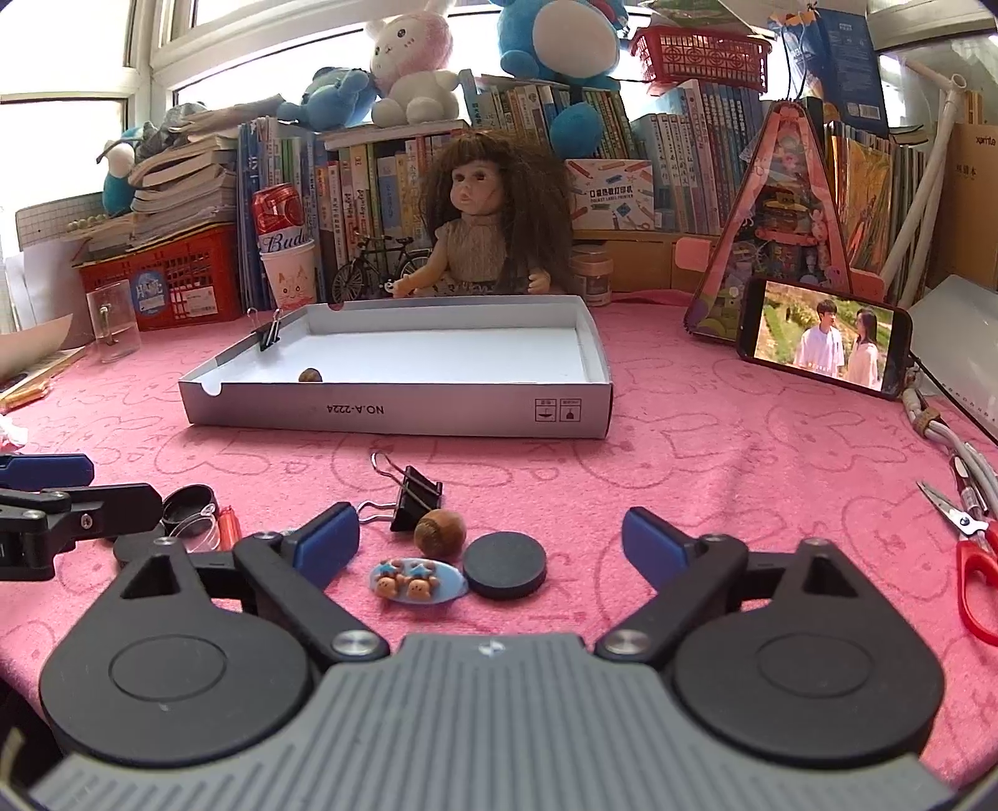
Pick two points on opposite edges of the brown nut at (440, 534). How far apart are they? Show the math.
Real size ≈ 2.1 cm
Endpoints: (416, 526), (465, 542)
Apparent size = sqrt((465 - 416)^2 + (542 - 526)^2) = 52 px
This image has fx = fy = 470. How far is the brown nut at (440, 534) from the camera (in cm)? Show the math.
Depth = focal length * real size / apparent size = 470 * 2.1 / 52 = 19.0 cm
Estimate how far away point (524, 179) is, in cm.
47.1
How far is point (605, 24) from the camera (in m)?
0.529
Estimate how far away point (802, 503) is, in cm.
19.9
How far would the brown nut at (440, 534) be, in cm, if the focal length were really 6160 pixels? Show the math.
Depth = focal length * real size / apparent size = 6160 * 2.1 / 52 = 248.8 cm
